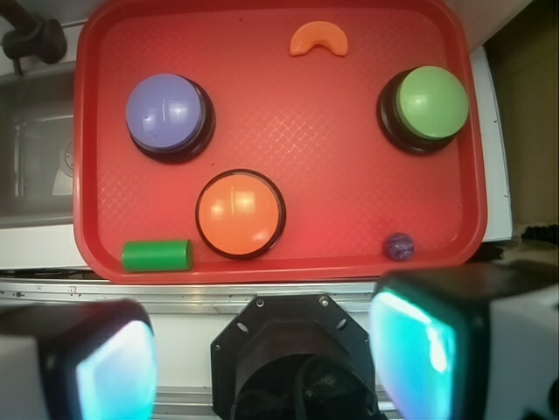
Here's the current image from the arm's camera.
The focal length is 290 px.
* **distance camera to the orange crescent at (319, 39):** 289 millimetres
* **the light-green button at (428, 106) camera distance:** 261 millimetres
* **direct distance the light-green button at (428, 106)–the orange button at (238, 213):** 203 millimetres
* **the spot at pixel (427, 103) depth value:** 261 millimetres
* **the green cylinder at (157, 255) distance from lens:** 267 millimetres
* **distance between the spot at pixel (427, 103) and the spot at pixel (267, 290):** 234 millimetres
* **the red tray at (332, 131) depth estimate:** 293 millimetres
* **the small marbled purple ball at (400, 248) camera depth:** 266 millimetres
